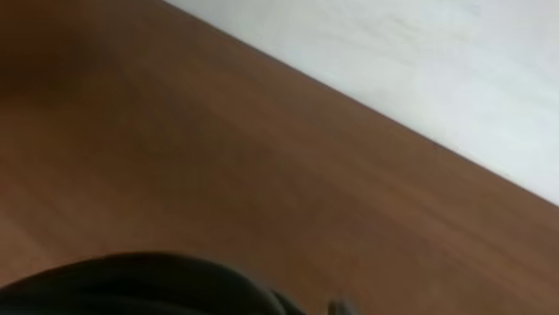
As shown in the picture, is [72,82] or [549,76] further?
[72,82]

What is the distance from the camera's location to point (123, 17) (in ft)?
2.94

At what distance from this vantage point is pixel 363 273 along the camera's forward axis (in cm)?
56.3

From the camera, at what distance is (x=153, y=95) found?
0.76m

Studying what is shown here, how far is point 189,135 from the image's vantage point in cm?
70.2

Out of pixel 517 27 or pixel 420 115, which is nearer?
pixel 517 27

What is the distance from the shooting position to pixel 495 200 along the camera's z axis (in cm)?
63.3

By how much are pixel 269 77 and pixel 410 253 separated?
1.127 ft

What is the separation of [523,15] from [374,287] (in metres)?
0.32

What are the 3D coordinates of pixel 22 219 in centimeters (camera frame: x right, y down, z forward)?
(-28.2, 6.7, 60.6)

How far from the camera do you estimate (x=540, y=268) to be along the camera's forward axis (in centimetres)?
56.7

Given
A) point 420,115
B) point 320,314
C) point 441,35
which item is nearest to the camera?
point 320,314

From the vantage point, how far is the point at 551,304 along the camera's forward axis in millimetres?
538

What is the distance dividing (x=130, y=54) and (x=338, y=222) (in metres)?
0.43

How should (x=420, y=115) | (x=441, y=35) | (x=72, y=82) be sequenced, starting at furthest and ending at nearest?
(x=72, y=82) > (x=420, y=115) > (x=441, y=35)

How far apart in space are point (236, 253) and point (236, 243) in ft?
0.04

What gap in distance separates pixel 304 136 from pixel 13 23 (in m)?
0.53

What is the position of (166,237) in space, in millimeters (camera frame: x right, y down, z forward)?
(-121, 86, 592)

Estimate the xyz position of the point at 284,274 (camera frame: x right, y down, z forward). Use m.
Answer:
(0.006, 0.121, 0.561)

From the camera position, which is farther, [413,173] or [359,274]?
[413,173]

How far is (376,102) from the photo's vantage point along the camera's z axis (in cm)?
73.8

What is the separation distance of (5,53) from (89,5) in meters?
0.17

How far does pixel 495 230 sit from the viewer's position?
23.69 inches
